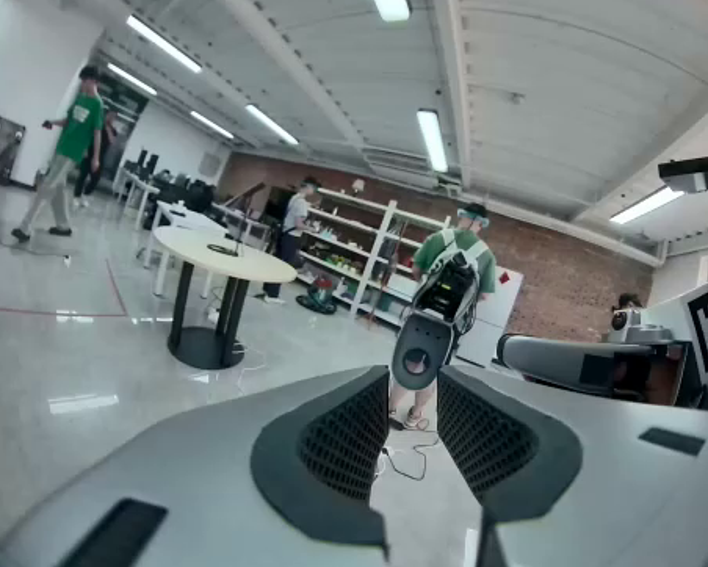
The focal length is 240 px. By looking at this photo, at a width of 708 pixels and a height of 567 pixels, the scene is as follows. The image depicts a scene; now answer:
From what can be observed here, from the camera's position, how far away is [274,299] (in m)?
3.138

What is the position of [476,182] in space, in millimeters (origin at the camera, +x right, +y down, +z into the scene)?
(2023, -1700, 3345)

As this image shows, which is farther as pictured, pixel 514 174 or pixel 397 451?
pixel 514 174

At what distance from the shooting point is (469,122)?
2.037m

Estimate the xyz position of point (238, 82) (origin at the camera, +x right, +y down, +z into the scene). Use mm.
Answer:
(-2135, -3244, 3087)

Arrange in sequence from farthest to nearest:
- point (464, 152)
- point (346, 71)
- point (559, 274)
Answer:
point (559, 274) > point (464, 152) > point (346, 71)

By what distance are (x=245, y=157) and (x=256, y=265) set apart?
656.4 centimetres

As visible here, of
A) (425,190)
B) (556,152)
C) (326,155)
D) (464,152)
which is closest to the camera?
(556,152)

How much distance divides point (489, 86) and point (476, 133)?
0.814 meters

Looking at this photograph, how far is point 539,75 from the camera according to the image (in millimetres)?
1035

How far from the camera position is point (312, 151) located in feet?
17.501

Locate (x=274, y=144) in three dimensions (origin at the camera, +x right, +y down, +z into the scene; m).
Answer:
(-2.216, -3.536, 5.598)

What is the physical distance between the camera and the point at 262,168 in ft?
19.802

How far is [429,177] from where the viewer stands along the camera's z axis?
11.435ft

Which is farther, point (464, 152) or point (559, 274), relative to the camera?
point (559, 274)

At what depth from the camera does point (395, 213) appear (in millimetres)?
3769

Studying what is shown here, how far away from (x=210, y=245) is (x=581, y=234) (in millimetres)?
4711

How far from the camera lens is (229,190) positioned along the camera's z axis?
6.438 meters

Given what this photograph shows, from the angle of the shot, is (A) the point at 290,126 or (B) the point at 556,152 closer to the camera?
(B) the point at 556,152

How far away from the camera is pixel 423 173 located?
3416 millimetres

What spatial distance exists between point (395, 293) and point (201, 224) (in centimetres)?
273.5

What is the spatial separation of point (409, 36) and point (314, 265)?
4029 millimetres

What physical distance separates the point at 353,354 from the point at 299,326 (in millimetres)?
708
